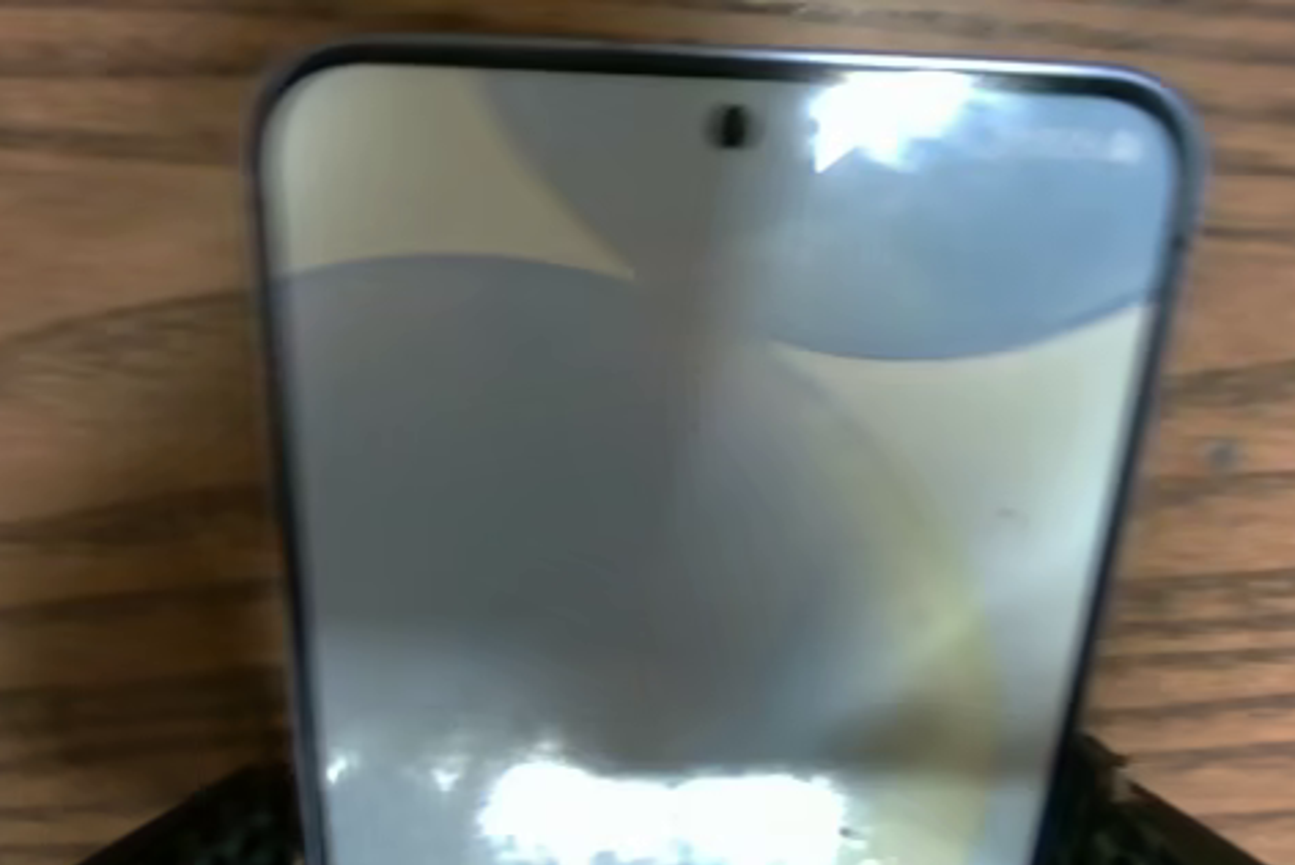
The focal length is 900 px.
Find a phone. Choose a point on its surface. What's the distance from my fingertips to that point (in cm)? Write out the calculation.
Where the fingertips would meet: pixel (627, 812), depth ~ 9.5 cm
Phone: pixel (717, 306), depth ~ 7.0 cm
Ahead = object depth - fingertip depth = 7.0 - 9.5 = -2.5 cm
Right of the fingertips ~ 0.7 cm
Down from the fingertips ~ -4.9 cm
Distance = sqrt(ahead**2 + right**2 + down**2) = sqrt((-2.5)**2 + 0.7**2 + (-4.9)**2) = 5.5 cm
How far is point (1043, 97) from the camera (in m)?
0.067
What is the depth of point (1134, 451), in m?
0.077
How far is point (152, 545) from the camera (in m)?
0.087
